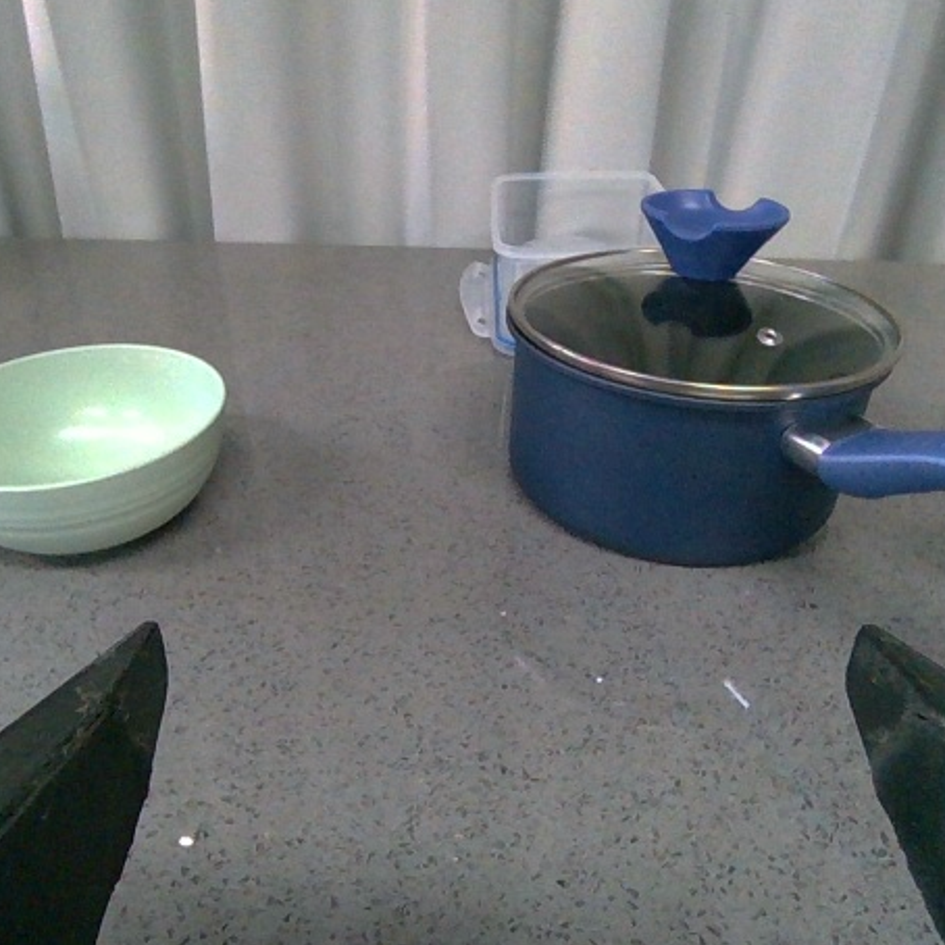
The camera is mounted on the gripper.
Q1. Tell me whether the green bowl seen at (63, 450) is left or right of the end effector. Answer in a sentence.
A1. For the green bowl seen at (63, 450), it's left.

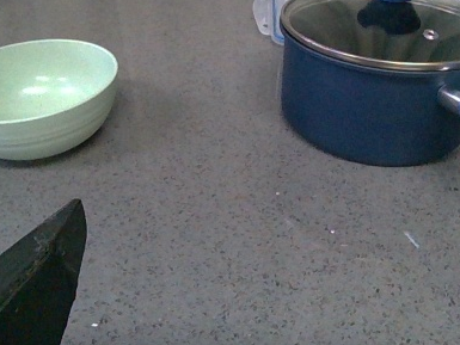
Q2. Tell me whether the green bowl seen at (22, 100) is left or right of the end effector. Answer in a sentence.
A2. For the green bowl seen at (22, 100), it's left.

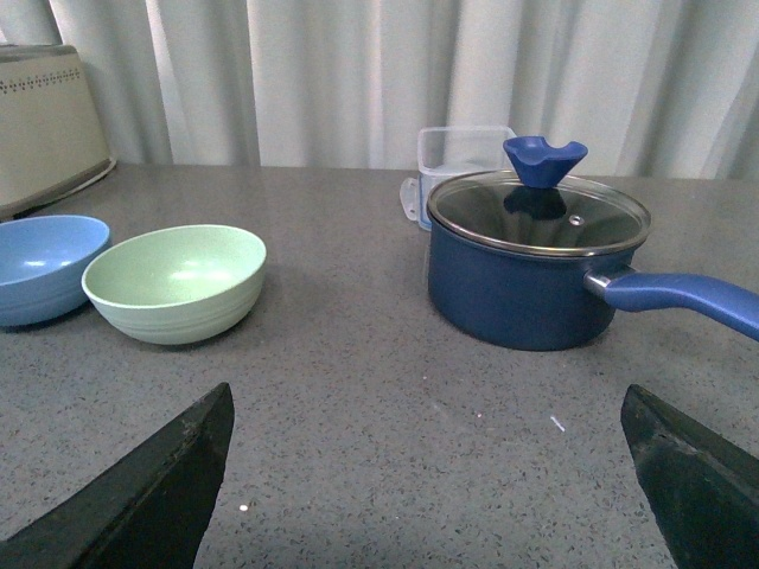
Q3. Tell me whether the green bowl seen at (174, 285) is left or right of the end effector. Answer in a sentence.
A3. For the green bowl seen at (174, 285), it's left.

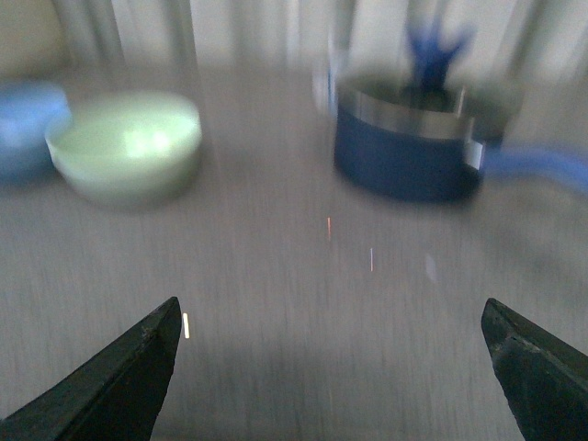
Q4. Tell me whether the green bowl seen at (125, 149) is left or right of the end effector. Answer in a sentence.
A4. For the green bowl seen at (125, 149), it's left.

